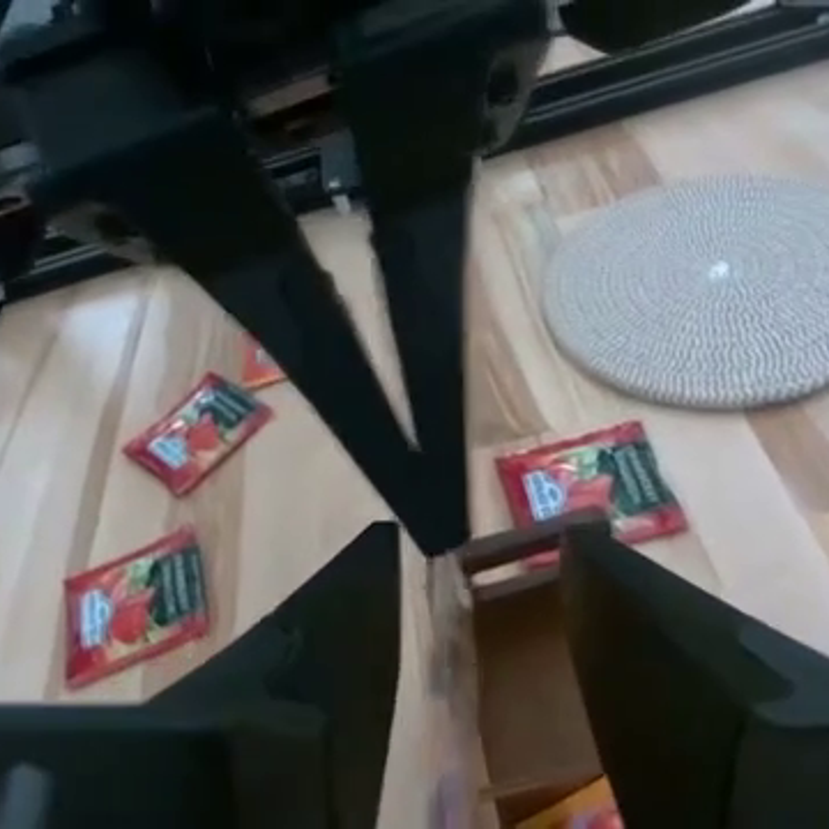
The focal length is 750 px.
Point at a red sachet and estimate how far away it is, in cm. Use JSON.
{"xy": [219, 413], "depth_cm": 45.9}
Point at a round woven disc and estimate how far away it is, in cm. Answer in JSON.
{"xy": [733, 284], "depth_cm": 41.3}
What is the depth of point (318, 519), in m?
0.387
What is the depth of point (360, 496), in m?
0.391
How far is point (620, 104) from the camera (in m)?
0.568
